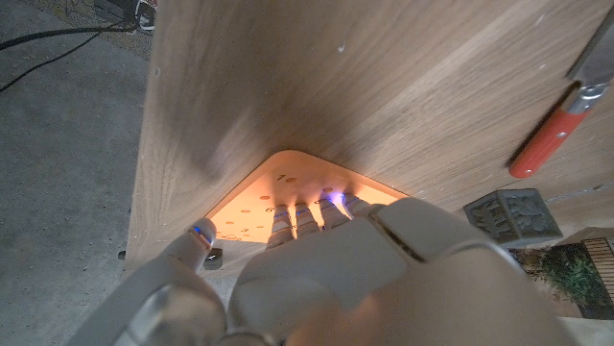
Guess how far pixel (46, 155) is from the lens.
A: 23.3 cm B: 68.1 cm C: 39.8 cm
B
